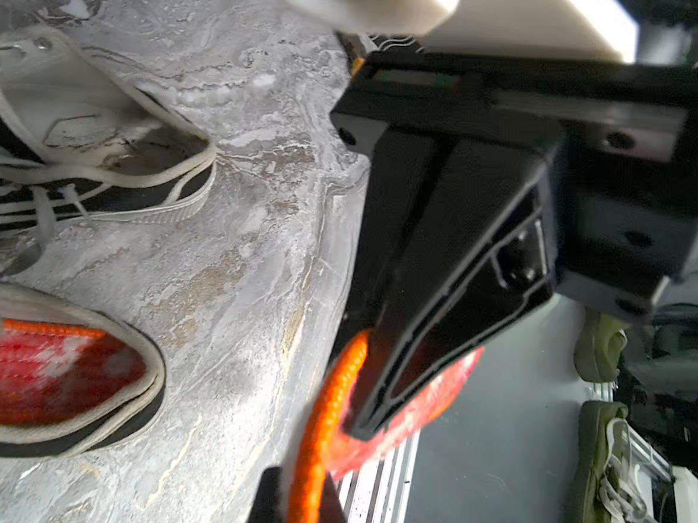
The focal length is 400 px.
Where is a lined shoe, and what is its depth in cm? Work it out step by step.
Location: (605, 499)
Edge pixels: (569, 491), (645, 503)
Size in the image = √((645 - 569)² + (503 - 491)²) = 77 px
True size ≈ 10.7 cm
Distance = focal length × true size / size in the image = 400 × 10.7 / 77 = 55.6 cm
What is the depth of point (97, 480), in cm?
26.3
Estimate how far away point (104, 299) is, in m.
0.289
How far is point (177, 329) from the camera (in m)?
0.316
